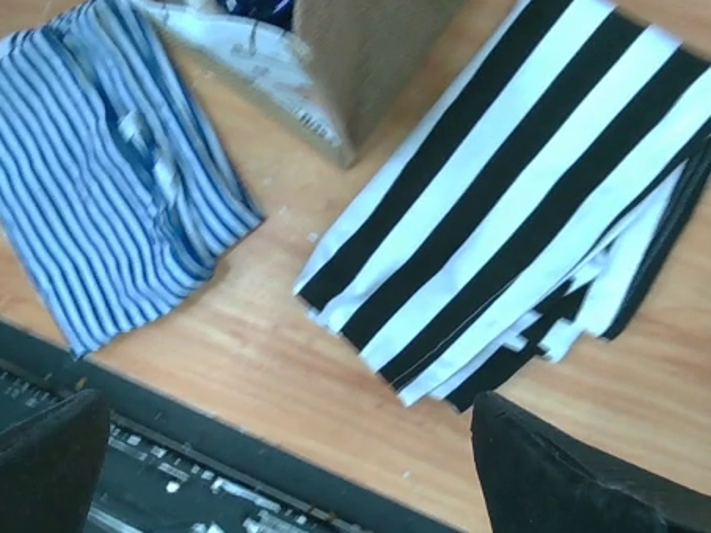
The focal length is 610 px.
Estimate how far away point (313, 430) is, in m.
0.40
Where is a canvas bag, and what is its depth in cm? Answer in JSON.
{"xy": [369, 27], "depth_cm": 32.4}
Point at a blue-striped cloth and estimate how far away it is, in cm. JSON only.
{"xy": [101, 166], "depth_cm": 39.7}
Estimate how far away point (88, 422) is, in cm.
13.8
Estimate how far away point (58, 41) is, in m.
0.40
